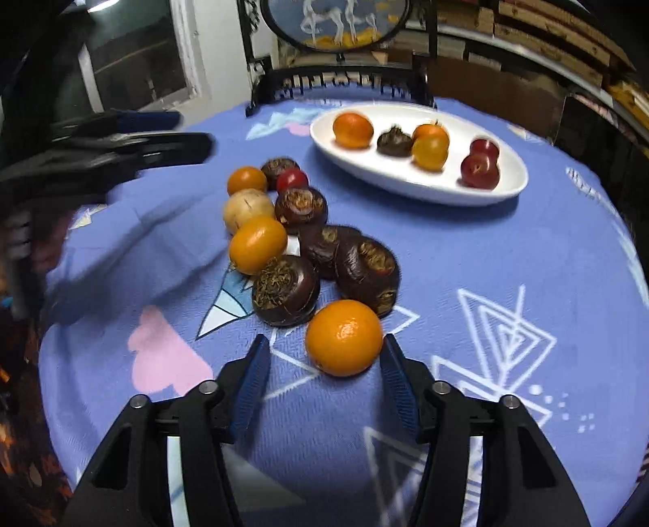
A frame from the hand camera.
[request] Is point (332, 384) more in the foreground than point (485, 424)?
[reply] no
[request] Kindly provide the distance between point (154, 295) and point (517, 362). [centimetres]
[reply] 25.3cm
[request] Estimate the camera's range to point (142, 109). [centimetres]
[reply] 80.5cm
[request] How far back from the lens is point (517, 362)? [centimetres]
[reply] 11.1cm
